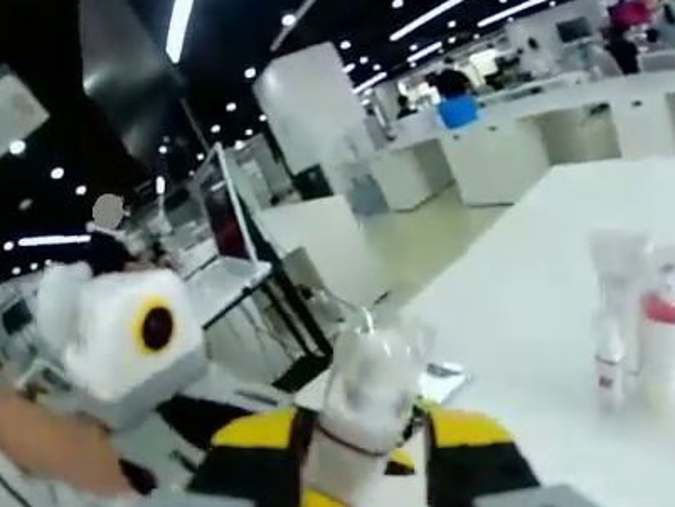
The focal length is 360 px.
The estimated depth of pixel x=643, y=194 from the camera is 55 centimetres.
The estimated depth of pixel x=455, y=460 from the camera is 8 centimetres.
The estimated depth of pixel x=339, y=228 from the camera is 210 centimetres.
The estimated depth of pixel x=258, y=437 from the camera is 9 centimetres.
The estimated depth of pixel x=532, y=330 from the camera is 43 centimetres.
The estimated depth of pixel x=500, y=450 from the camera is 8 centimetres.
